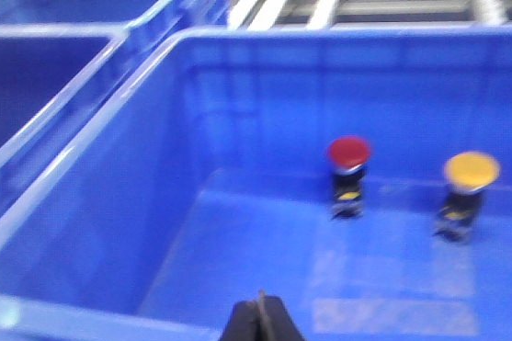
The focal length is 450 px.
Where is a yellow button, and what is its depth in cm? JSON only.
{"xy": [470, 169], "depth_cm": 37.2}
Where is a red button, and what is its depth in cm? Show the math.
Position in the image: (349, 152)
Opposite edges: (330, 158), (367, 144)
Apparent size = √((367 - 330)² + (158 - 144)²) = 40 px
True size ≈ 3.7 cm
Depth = focal length × true size / apparent size = 450 × 3.7 / 40 = 41.6 cm
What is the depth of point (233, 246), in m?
0.446
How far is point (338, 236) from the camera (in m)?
0.442
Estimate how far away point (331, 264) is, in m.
0.419
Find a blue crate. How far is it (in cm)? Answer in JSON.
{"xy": [184, 204], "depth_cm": 47.4}
